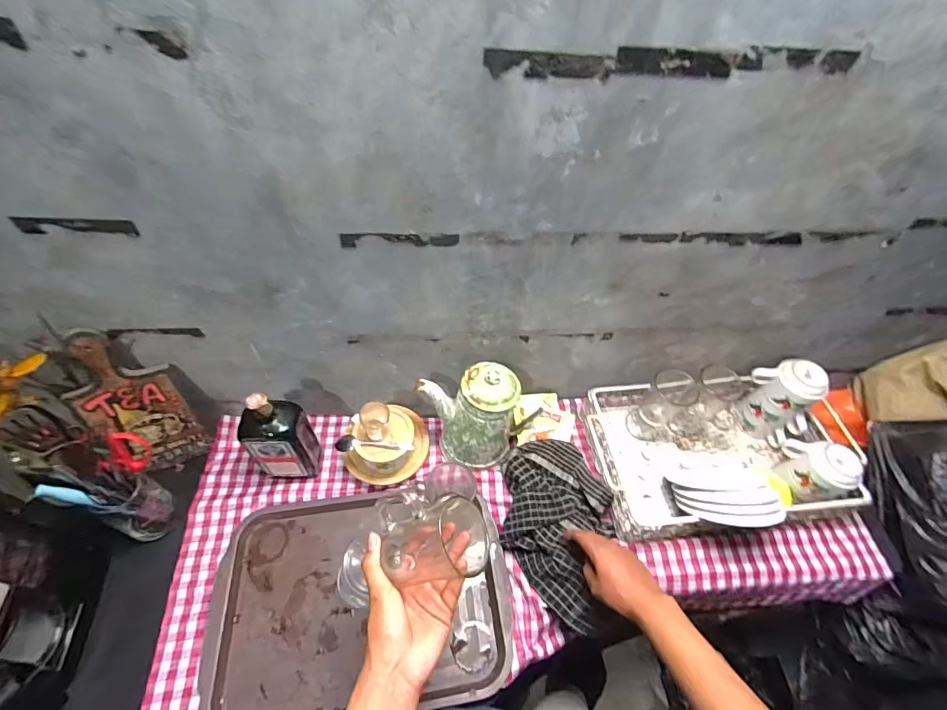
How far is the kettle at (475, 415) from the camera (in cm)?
75.5
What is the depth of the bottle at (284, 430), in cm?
69.8
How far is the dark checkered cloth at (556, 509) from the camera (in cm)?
70.1
